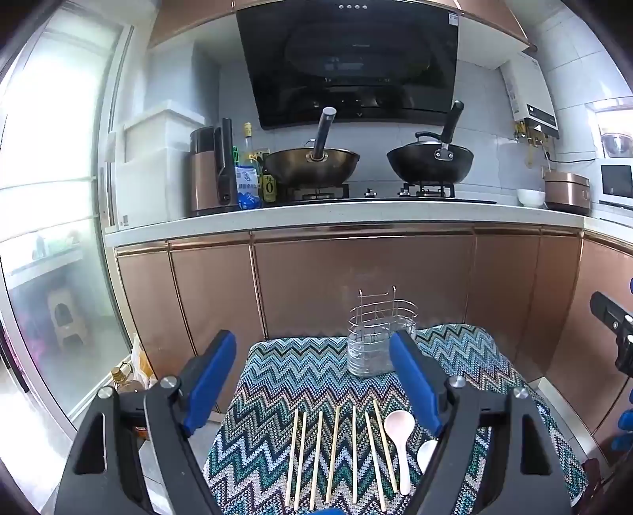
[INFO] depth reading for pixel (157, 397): 60 mm.
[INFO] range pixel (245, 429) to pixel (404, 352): 378 mm.
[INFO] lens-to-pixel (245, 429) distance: 339 mm.
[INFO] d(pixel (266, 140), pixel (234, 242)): 701 mm.
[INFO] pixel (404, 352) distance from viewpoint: 94 mm.
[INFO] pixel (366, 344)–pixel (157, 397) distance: 413 mm.
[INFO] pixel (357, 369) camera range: 452 mm.
